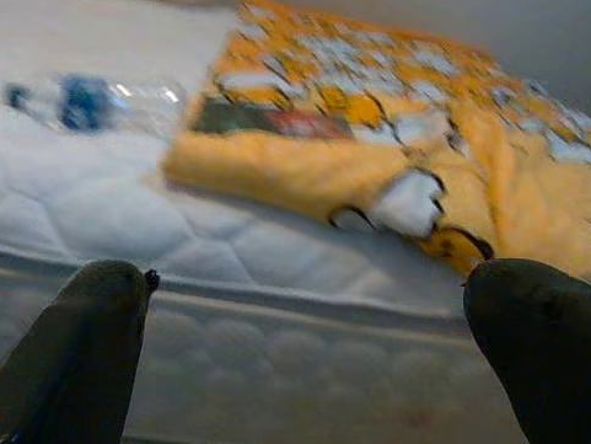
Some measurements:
Under 2 inches from the camera, the spot at (x=533, y=347)?
no
What distance separates the spot at (x=311, y=297) from the camera in inches? Number only.
18.9
Which of the spot at (x=39, y=140) and the spot at (x=172, y=38) is at the greater distance from the camera?
spot at (x=172, y=38)
How far away from the viewer does the spot at (x=356, y=89) sit in inches? Number only.
33.6
Would you say the spot at (x=118, y=225) or the spot at (x=311, y=410) is farther from the camera?
spot at (x=311, y=410)
